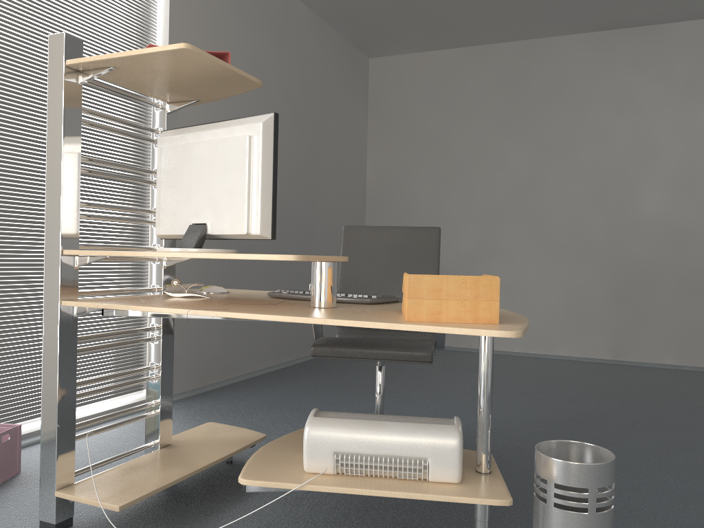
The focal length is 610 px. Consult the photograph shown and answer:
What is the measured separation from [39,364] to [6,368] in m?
0.18

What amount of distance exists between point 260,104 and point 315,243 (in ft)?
4.51

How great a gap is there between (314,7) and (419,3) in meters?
0.88

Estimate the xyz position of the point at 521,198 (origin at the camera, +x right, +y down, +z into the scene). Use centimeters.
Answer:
(161, -62, 579)

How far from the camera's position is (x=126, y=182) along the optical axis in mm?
3393

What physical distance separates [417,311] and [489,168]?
4.69m

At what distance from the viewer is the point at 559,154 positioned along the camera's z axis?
5651mm

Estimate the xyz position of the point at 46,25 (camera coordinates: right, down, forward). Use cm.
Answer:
(-145, -113, 289)

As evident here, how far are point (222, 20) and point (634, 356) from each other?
14.3 ft

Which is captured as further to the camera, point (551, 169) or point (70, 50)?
point (551, 169)

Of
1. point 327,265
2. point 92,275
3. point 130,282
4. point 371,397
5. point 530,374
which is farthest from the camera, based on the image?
point 530,374

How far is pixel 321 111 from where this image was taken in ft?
17.8

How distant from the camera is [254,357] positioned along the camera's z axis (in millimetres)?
4508

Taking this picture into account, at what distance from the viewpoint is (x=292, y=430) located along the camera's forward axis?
3.11 m

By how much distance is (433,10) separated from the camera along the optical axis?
5.14m

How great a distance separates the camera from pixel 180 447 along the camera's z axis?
2.35m

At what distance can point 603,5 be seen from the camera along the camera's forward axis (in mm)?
4968

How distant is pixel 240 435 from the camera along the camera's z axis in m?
2.53

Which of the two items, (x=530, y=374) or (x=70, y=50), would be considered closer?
(x=70, y=50)

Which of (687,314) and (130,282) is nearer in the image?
(130,282)

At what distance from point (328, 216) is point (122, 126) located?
8.26ft

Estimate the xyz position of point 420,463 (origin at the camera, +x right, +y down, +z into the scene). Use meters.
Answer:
(0.19, 0.54, 1.66)

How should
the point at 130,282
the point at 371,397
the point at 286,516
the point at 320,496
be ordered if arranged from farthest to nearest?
the point at 371,397
the point at 130,282
the point at 320,496
the point at 286,516
